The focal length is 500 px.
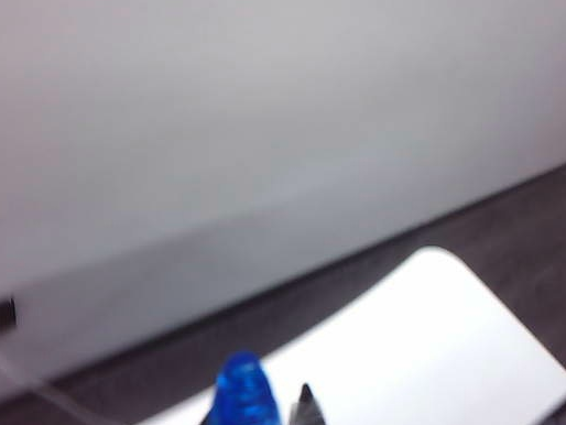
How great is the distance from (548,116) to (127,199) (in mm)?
872

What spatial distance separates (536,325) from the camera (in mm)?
1053

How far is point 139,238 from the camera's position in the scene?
713 mm

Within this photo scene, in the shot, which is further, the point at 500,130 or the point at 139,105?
the point at 500,130

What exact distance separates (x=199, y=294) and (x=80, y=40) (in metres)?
0.533

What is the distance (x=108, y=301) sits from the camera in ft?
2.592

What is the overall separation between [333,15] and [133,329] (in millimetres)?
615

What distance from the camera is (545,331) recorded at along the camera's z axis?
3.414 ft

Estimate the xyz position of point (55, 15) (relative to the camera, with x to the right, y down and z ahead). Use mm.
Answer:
(-192, -167, 437)

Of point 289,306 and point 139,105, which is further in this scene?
point 289,306

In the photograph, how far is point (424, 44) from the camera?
2.263 feet

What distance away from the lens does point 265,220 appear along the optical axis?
0.829 metres

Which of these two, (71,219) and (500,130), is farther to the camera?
(500,130)

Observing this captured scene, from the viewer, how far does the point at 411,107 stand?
783mm

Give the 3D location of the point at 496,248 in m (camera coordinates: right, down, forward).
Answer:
(0.524, 0.088, 1.203)

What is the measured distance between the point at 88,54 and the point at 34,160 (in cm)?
13.6

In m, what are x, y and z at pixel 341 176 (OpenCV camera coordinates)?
(0.099, -0.060, 0.836)

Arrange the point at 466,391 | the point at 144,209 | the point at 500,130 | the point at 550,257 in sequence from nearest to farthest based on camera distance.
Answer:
the point at 466,391 → the point at 144,209 → the point at 500,130 → the point at 550,257

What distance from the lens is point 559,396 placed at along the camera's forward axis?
0.574 m

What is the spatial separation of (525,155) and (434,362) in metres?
0.746

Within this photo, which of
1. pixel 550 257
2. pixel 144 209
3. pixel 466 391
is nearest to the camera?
pixel 466 391

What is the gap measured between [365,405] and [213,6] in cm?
42.7

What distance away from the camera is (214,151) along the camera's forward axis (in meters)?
0.654
